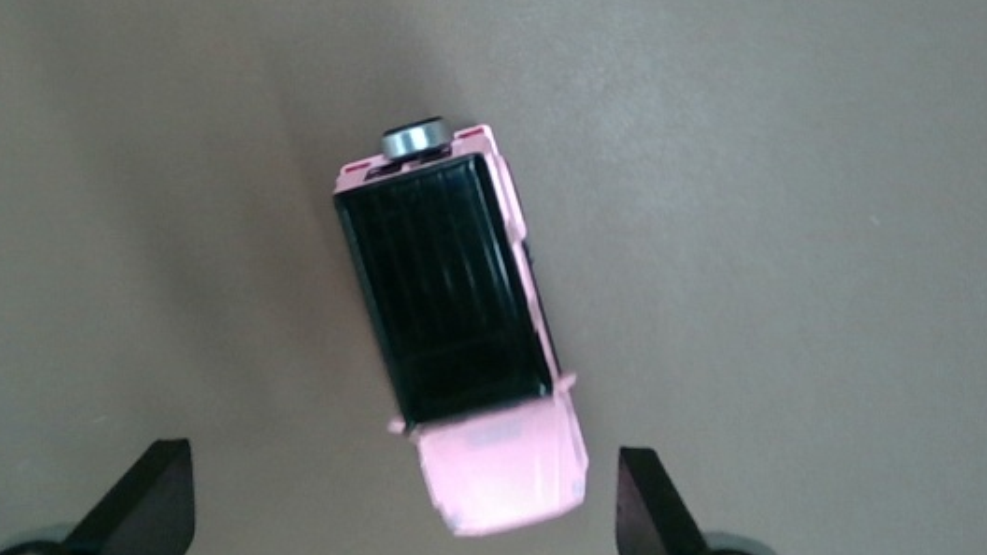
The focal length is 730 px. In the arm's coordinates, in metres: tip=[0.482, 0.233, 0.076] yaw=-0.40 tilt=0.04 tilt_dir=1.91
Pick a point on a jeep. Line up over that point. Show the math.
Jeep: at (458, 339)
Where the gripper would land: (420, 415)
Offset right in the picture ~ 0.011 m
Offset up in the picture ~ 0.021 m
Picture right, in the arm's axes = (cos(yaw), sin(yaw)) = (cos(-0.40), sin(-0.40)) = (0.921, -0.389)
Picture up, in the arm's axes = (-sin(yaw), cos(yaw)) = (0.389, 0.921)
Move = offset right * picture right + offset up * picture up = 0.011 * (0.921, -0.389) + 0.021 * (0.389, 0.921) = (0.018, 0.015) m
Target = tip + move = (0.482, 0.233) + (0.018, 0.015) = (0.500, 0.248) m
Distance to move = sqrt(0.018**2 + 0.015**2) = 0.023 m
Lined up before the move (within 0.02 m)? 0.023 >= 0.02, so no
